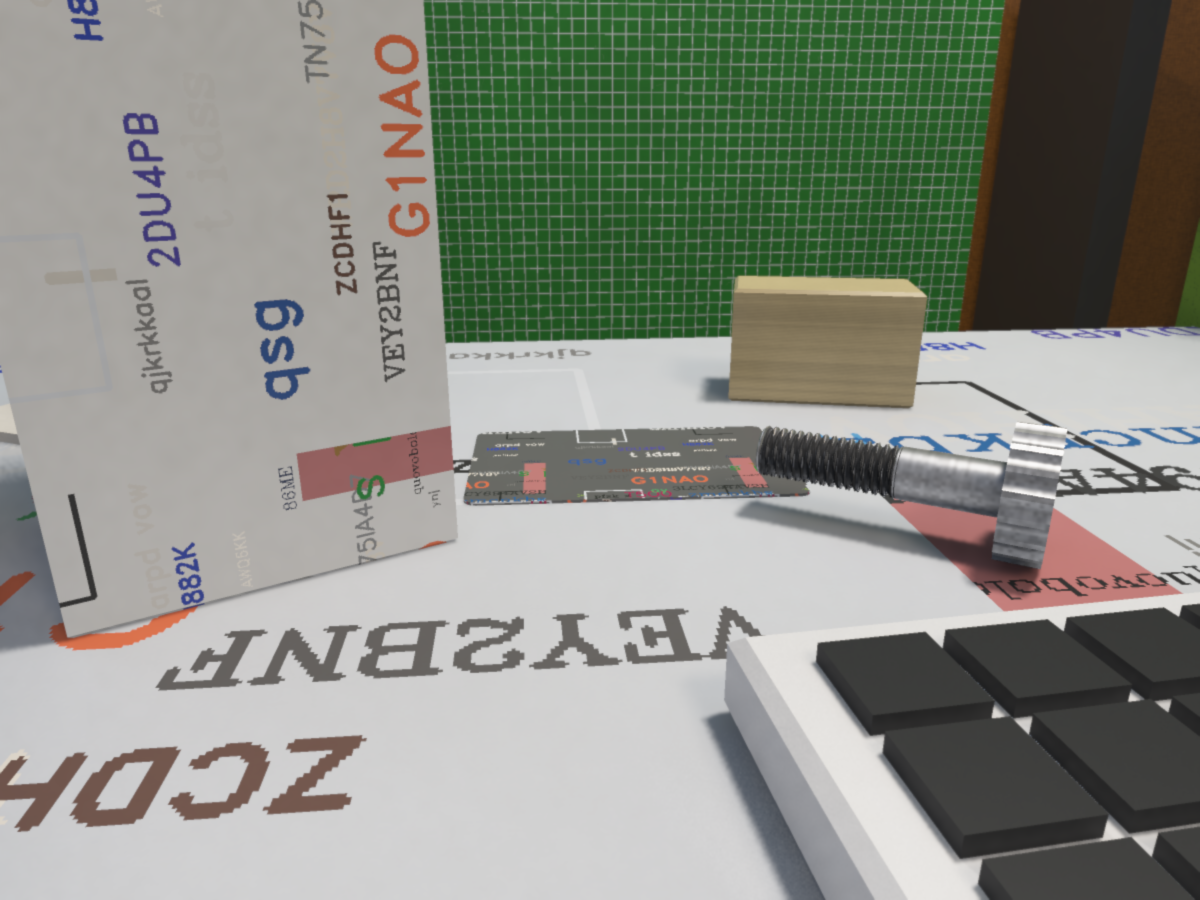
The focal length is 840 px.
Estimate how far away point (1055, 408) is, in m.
0.28
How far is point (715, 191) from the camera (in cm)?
61.2
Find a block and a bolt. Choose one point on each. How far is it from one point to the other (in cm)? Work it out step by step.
Block: at (826, 341), depth ≈ 27.4 cm
Bolt: at (937, 479), depth ≈ 17.4 cm
Difference across the image ≈ 4.2 cm
Depth difference = 27.4 − 17.4 = 10.0 cm
Total distance = √(difference across the image² + depth difference²) = √(4.2² + 10.0²) = 10.8 cm
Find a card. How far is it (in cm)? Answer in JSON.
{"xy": [620, 466], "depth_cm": 22.6}
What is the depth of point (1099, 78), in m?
2.02
